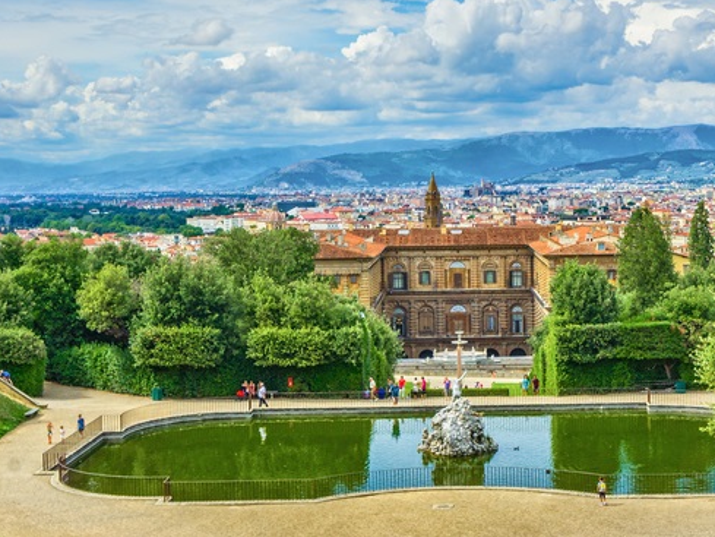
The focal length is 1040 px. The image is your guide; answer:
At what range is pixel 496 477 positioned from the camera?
31.9 metres

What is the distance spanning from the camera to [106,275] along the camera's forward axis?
50.2 meters

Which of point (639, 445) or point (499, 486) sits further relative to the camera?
point (639, 445)

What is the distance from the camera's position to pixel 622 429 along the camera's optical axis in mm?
38795

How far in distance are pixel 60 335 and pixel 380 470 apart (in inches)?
962

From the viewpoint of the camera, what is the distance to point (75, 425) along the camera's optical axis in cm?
4026

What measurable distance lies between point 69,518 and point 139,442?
35.7 ft

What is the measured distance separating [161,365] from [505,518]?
76.5ft

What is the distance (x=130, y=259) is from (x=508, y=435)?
31472 millimetres

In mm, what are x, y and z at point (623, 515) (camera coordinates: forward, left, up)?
(26412, -6872, -6394)

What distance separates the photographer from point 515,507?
27.5 meters

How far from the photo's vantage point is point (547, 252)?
7897cm

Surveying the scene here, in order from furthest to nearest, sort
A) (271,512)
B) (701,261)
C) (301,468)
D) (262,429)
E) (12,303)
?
(701,261) → (12,303) → (262,429) → (301,468) → (271,512)

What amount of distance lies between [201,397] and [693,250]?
39.6 metres

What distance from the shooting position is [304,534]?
83.7ft

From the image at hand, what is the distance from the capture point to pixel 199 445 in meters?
38.1

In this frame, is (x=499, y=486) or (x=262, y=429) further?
(x=262, y=429)

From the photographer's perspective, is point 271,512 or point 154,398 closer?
point 271,512

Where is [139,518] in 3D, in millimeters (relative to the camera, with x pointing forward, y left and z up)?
(27503, 5630, -6494)

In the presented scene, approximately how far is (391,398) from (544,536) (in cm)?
2031

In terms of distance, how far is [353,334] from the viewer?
152 feet

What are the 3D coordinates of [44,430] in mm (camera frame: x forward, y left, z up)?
(38936, 11367, -5925)

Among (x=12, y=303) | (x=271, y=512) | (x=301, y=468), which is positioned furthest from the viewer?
(x=12, y=303)
